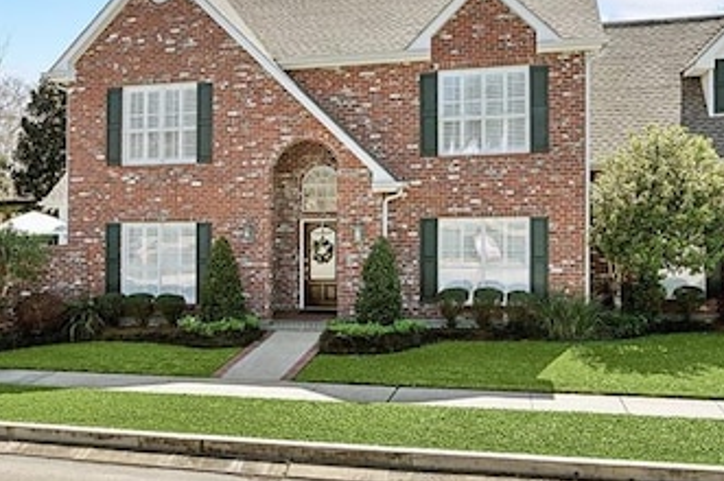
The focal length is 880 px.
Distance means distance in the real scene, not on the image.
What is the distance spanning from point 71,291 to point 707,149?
524 inches

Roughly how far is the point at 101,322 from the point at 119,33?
622 centimetres

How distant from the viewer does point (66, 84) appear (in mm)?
18930

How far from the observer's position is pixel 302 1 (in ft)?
70.3

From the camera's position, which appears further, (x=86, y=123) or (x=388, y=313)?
(x=86, y=123)

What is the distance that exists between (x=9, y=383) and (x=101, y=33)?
8.64 meters

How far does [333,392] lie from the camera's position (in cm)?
1259

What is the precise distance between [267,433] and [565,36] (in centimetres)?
1106

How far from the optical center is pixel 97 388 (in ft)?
42.1

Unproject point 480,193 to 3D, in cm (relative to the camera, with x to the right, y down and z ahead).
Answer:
(237, -97, 1803)

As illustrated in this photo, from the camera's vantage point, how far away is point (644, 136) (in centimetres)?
1766

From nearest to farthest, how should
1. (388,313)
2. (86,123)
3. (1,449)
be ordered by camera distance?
1. (1,449)
2. (388,313)
3. (86,123)

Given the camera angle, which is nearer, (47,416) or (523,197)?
(47,416)

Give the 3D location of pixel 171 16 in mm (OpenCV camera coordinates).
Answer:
(-4079, -4802, 18330)

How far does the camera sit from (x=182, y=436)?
9833 mm

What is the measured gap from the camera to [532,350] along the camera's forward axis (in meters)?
15.4

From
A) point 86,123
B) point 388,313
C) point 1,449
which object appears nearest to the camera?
point 1,449

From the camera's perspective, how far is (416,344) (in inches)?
627

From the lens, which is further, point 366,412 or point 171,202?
point 171,202

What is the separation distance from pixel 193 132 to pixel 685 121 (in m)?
10.8

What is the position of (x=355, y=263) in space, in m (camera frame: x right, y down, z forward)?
(-0.15, 0.44, 17.68)

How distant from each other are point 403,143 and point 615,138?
4.78 m

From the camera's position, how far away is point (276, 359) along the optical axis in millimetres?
14890
